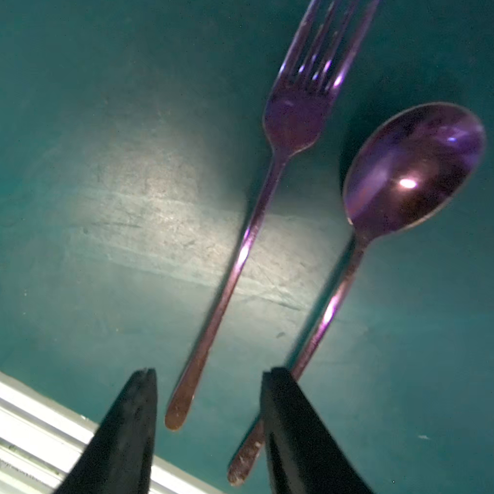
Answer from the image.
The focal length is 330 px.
Q: What's the approach-axis offset to the purple fork located at 256,212 from the fingertips? Tell me briefly.
A: Still 6.8 centimeters.
Q: Operator check: the purple fork located at 256,212 left or right of TCP? Tell me briefly.
A: It's right for the purple fork located at 256,212.
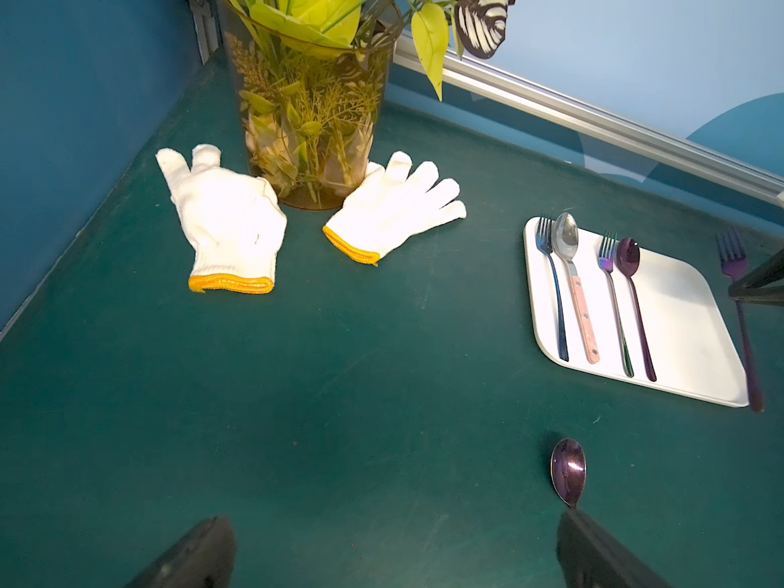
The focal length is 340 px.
Q: What's the approach-axis offset to the loose purple spoon located at 567,474 from the fingertips? Tell me briefly.
A: Still 14.9 centimeters.
Q: Operator check: the loose purple spoon located at 567,474 left or right of TCP? Tell me briefly.
A: It's right for the loose purple spoon located at 567,474.
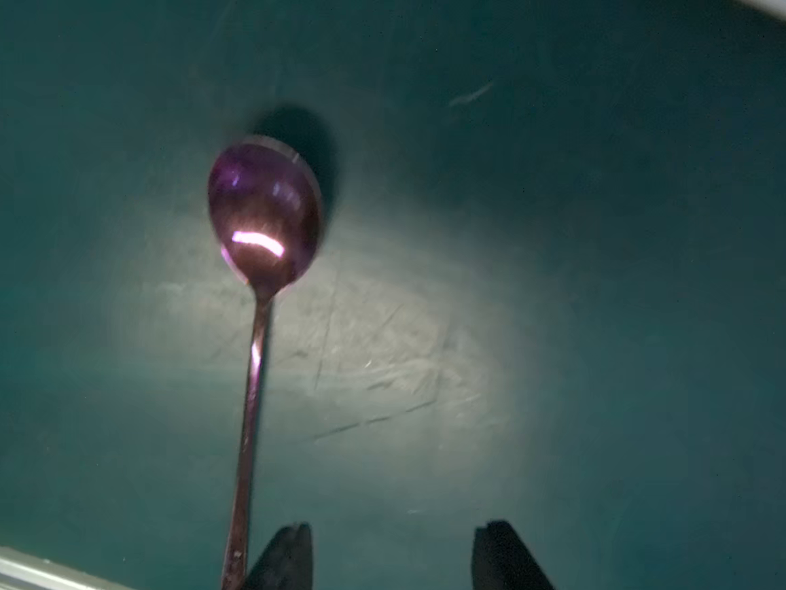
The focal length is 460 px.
Q: What's the approach-axis offset to the loose purple spoon located at 265,215 from the fingertips? Tell me briefly.
A: Still 8.5 centimeters.
Q: Operator check: the loose purple spoon located at 265,215 left or right of TCP? Tell me briefly.
A: It's left for the loose purple spoon located at 265,215.
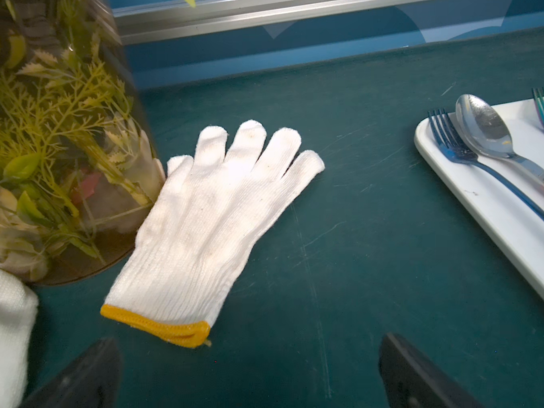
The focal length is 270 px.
Q: What's the approach-axis offset to the tray located at 495,230 from the fingertips? Tell me briefly.
A: Still 9.1 centimeters.
Q: Operator check: the tray located at 495,230 left or right of TCP? Tell me briefly.
A: It's right for the tray located at 495,230.
